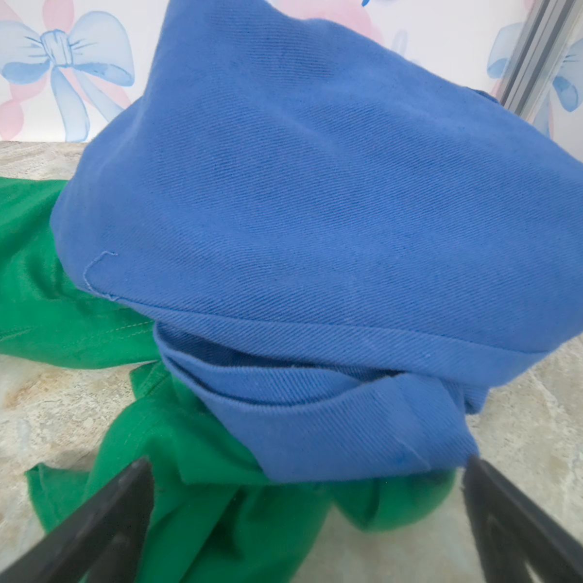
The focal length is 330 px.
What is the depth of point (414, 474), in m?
0.105
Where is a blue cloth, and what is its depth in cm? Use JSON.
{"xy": [361, 246], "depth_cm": 14.1}
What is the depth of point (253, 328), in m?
0.129
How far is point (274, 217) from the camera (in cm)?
14.2
